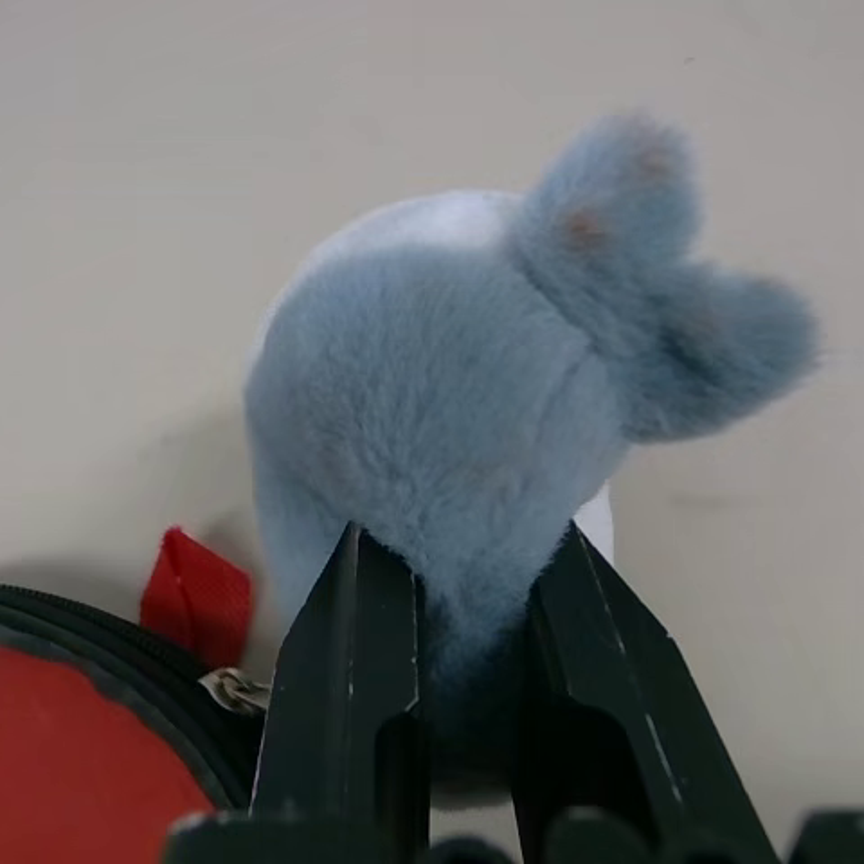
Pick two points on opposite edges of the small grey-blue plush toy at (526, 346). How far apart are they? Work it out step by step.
True size ≈ 7.0 cm
Edge pixels: (276, 594), (693, 182)
Apparent size = sqrt((693 - 276)^2 + (594 - 182)^2) = 586 px
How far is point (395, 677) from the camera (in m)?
0.059
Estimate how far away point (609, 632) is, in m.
0.064
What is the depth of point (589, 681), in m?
0.061
